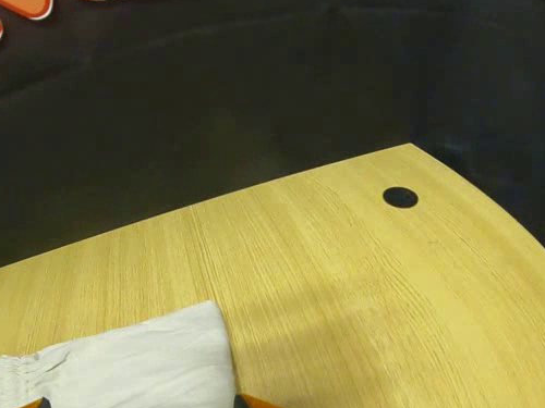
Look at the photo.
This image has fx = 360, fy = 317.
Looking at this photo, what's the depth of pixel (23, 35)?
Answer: 29.0 cm
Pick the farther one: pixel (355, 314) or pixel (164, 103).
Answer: Pixel (164, 103)
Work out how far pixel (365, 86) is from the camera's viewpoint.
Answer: 50.2 cm
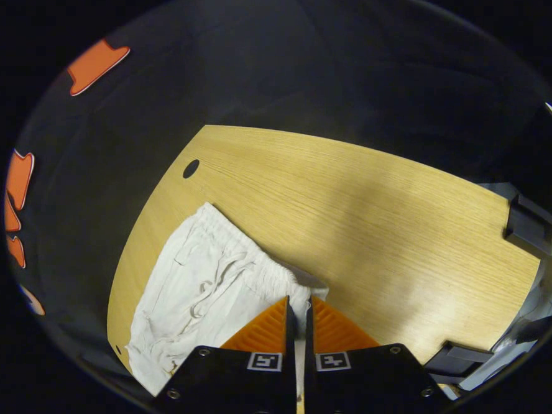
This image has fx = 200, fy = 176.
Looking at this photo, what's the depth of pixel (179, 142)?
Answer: 48.7 cm
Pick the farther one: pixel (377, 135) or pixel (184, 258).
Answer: Pixel (377, 135)
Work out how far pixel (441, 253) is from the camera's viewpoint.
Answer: 15.0 cm
